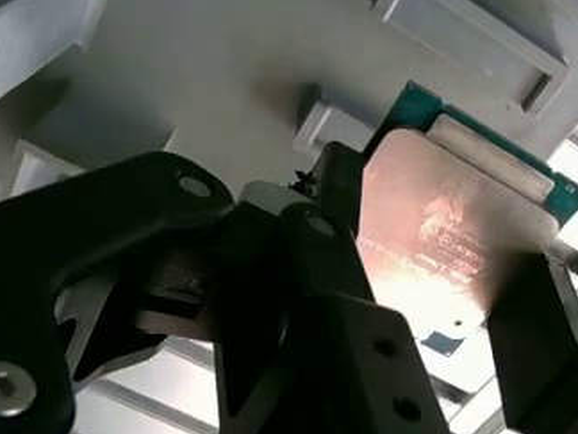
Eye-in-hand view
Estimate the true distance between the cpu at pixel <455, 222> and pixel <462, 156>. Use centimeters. Around 1.4 cm, point to point.
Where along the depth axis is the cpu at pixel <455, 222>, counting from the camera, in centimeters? 14.1 cm from the camera.
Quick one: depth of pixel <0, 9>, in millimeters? The depth is 159 mm.
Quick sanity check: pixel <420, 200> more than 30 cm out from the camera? No
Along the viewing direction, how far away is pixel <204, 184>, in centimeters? Maybe 11.2 cm.
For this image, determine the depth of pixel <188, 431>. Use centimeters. Around 32.1 cm.
